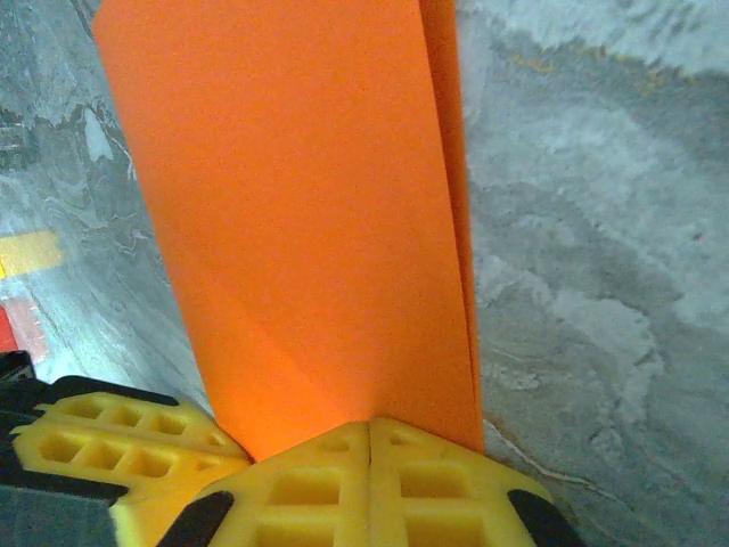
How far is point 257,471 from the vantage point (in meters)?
0.07

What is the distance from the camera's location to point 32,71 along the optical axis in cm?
17.7

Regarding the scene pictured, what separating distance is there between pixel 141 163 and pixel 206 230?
37 millimetres

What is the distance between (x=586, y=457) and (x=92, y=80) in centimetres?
16.7

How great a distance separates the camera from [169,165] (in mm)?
120

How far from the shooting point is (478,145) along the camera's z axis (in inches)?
2.43

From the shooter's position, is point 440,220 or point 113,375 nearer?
point 440,220

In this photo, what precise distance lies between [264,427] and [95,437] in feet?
0.16

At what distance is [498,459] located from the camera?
0.245 ft

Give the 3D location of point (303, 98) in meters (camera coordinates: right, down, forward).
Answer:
(-0.011, -0.032, 0.080)

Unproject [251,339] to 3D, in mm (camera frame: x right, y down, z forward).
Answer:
(-30, 17, 117)

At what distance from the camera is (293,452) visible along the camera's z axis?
7.6cm

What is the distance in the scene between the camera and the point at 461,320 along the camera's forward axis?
0.07m

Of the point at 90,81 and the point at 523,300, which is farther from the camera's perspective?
the point at 90,81

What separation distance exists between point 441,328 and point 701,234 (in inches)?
1.51

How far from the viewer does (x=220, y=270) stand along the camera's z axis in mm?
117

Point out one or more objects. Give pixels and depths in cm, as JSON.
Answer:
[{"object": "paper", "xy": [308, 205], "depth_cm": 8.7}]

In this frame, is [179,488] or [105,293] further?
[105,293]
